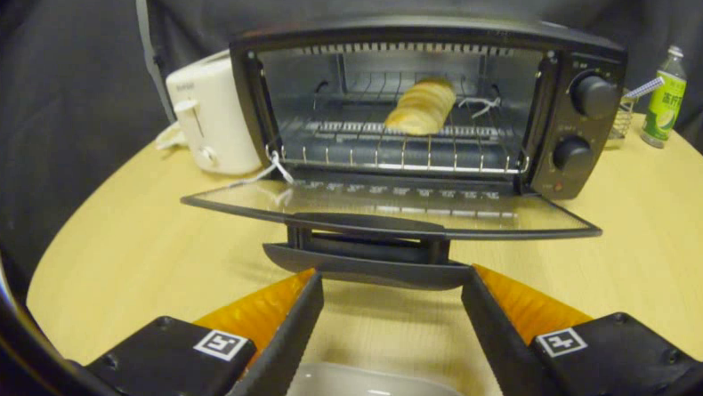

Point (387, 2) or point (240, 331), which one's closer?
point (240, 331)
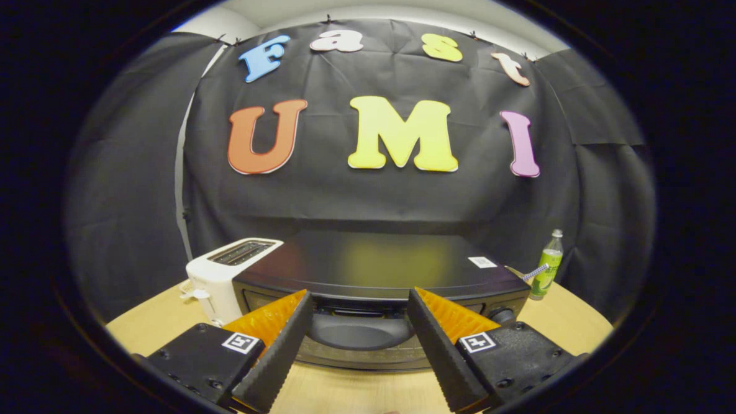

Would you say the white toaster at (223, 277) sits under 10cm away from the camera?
no
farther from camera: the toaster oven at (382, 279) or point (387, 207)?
point (387, 207)
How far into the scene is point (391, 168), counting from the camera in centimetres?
approx. 58.8cm
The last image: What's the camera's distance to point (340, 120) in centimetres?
approx. 59.9cm
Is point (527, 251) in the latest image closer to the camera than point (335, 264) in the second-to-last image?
no
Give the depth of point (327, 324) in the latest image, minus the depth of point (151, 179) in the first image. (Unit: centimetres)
-23.3cm
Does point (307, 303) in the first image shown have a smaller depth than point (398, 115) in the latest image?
yes
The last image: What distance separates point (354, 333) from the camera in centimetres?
approx. 13.3cm
